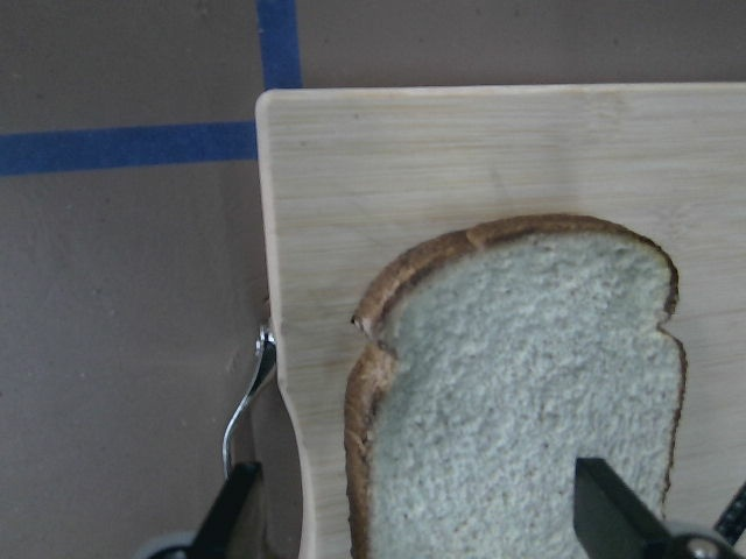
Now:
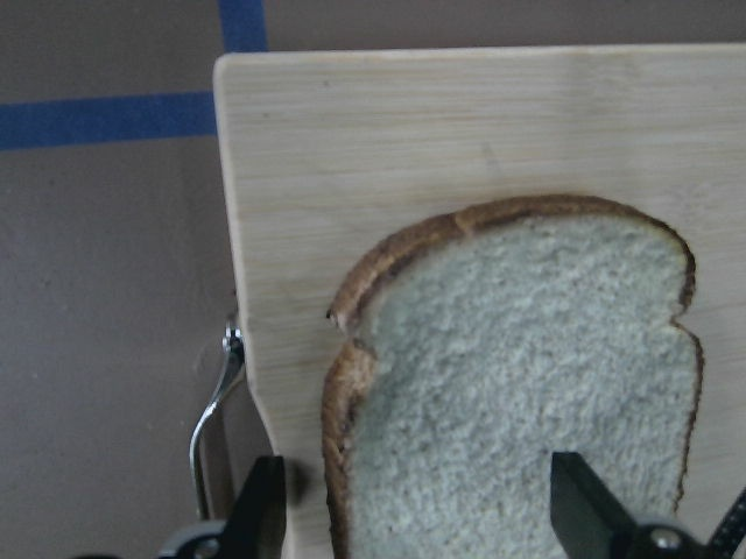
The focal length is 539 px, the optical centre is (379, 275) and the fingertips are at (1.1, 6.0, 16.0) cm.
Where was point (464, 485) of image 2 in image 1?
[472, 476]
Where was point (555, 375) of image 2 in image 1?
[554, 375]
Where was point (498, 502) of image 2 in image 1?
[503, 492]
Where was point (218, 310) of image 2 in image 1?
[251, 315]
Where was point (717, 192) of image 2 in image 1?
[697, 213]
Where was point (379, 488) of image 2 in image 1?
[397, 478]
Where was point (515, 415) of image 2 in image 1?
[519, 411]
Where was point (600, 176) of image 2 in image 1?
[593, 198]
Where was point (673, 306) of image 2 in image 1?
[659, 314]
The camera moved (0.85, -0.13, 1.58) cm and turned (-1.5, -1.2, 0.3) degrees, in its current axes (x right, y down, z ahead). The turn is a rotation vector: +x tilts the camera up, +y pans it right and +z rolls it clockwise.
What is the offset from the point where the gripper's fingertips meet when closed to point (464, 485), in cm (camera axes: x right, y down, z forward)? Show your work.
Match in image 1: (472, 476)
Lens distortion: small
Without the rotation = (472, 476) rotated by (1.5, 1.2, -0.3) degrees = (484, 460)
Parallax in y = 460 − 485 = -25 px
Pixels from centre = 460 − 275 = 185 px
Depth = (focal length × move down − pixels from centre × move ahead) ÷ parallax = (539 × (-0.13) − 185 × 1.58) ÷ (-25) = (-70.07 − 292.3) ÷ (-25) = -362.37 ÷ (-25) = 14.5 cm
Right of the camera = (x − centre x) × depth ÷ focal length = (464 − 379) × 14.5 ÷ 539 = 2.3 cm
Down from the camera = (y − centre y) × depth ÷ focal length = (485 − 275) × 14.5 ÷ 539 = 5.6 cm
From the fingertips = (right, down, depth) − fingertips = (2.3, 5.6, 14.5) − (1.1, 6.0, 16.0) = (1.2, -0.4, -1.5) cm
Between the fingers? yes
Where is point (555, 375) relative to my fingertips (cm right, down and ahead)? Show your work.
Match in image 1: (554, 375)
Lens distortion: small
Without the rotation = (554, 375) rotated by (1.5, 1.2, -0.3) degrees = (566, 360)
Parallax in y = 360 − 375 = -15 px
Pixels from centre = 360 − 275 = 85 px
Depth = (focal length × move down − pixels from centre × move ahead) ÷ parallax = (539 × (-0.13) − 85 × 1.58) ÷ (-15) = (-70.07 − 134.3) ÷ (-15) = -204.37 ÷ (-15) = 13.6 cm
Right of the camera = (x − centre x) × depth ÷ focal length = (555 − 379) × 13.6 ÷ 539 = 4.4 cm
Down from the camera = (y − centre y) × depth ÷ focal length = (375 − 275) × 13.6 ÷ 539 = 2.5 cm
From the fingertips = (right, down, depth) − fingertips = (4.4, 2.5, 13.6) − (1.1, 6.0, 16.0) = (3.3, -3.5, -2.4) cm
Between the fingers? no
